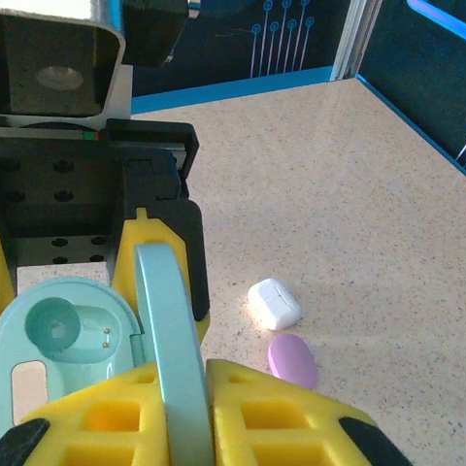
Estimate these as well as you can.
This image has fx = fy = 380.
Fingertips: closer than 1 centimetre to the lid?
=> No
